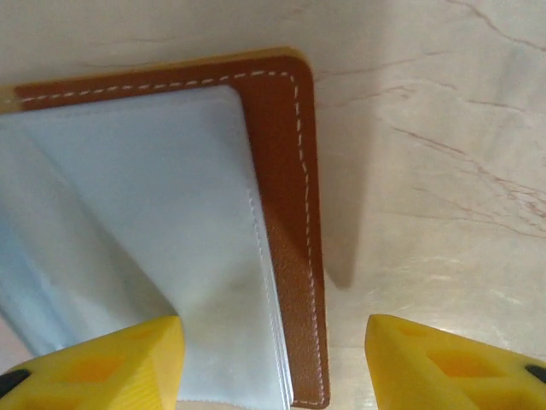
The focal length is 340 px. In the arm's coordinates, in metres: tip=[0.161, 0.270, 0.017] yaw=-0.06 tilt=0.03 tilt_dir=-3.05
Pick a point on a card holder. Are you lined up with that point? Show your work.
Card holder: pixel (271, 80)
Spot straight below the gripper: (274, 321)
Offset right in the picture ≈ 0.000 m
Offset up in the picture ≈ 0.066 m
Picture right, in the arm's axes = (cos(yaw), sin(yaw)) = (cos(-0.06), sin(-0.06)) = (0.998, -0.060)
Picture up, in the arm's axes = (-sin(yaw), cos(yaw)) = (0.060, 0.998)
Move = offset right × picture right + offset up × picture up = 0.000 × (0.998, -0.060) + 0.066 × (0.060, 0.998) = (0.004, 0.066) m
Goal = tip + move = (0.161, 0.270) + (0.004, 0.066) = (0.165, 0.336) m
Distance to move = √(0.004² + 0.066²) = 0.066 m
Lined up (within 0.02 m)? 0.066 ≥ 0.02, so no
